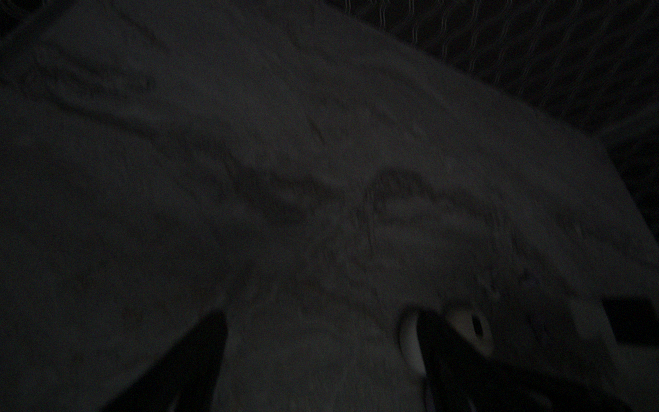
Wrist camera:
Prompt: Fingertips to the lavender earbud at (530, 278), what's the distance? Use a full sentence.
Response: The gap between the jaw tips and the lavender earbud at (530, 278) is about 0.377 metres.

